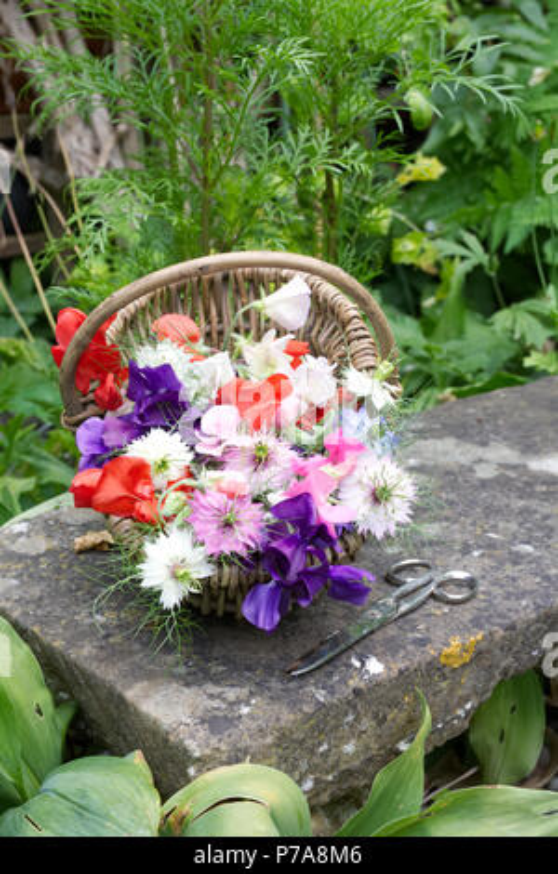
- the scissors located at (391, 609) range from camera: 44.7 in
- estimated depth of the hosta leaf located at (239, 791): 38.0 in
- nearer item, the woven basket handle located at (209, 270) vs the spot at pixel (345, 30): the woven basket handle located at (209, 270)
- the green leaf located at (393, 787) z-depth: 39.4 in
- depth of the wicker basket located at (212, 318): 50.0 in
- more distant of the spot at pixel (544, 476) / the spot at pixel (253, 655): the spot at pixel (544, 476)
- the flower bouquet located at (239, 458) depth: 41.3 in
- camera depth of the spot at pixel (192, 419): 43.1 in
